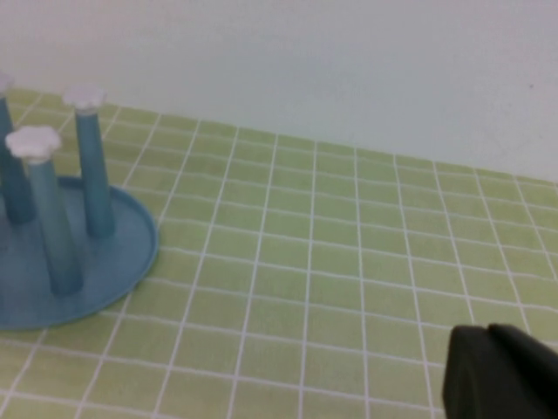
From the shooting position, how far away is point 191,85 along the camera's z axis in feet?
2.035

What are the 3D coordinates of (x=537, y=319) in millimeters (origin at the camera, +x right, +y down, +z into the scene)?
(233, 90, 468)

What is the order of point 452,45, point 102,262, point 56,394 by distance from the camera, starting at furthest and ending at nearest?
point 452,45, point 102,262, point 56,394

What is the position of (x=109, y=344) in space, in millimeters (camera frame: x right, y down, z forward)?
(-119, 94, 389)

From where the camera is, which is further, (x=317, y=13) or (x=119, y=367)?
(x=317, y=13)

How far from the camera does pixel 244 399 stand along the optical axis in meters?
0.370

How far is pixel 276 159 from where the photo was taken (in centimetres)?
60.5

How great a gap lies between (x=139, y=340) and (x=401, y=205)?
1.026ft

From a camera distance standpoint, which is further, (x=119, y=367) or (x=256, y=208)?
(x=256, y=208)

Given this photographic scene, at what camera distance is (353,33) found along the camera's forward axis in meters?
0.558

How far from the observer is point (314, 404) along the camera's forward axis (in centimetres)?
37.5

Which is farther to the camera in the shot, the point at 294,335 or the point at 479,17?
the point at 479,17

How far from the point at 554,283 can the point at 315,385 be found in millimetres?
273

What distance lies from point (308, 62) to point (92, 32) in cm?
24.2

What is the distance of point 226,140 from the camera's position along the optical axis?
62.1 cm

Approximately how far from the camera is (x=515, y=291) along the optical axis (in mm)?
491

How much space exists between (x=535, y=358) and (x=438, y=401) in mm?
322

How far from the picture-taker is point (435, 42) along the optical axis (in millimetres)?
555

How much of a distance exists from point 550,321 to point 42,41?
0.601 m

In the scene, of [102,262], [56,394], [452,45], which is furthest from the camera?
[452,45]

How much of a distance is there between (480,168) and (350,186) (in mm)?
181

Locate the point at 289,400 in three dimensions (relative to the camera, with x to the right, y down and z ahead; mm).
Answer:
(12, 130, 374)

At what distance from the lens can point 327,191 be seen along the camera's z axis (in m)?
0.570
